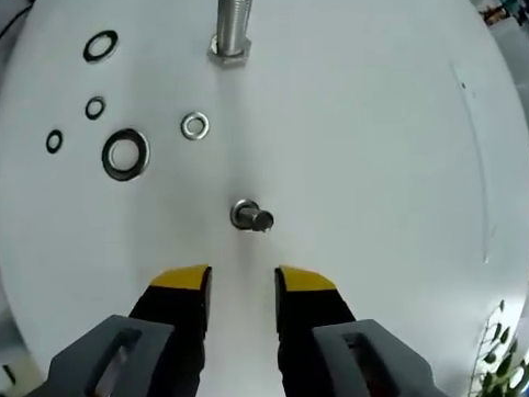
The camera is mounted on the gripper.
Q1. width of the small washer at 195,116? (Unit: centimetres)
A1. 1.8 centimetres

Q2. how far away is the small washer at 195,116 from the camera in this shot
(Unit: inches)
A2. 6.0 inches

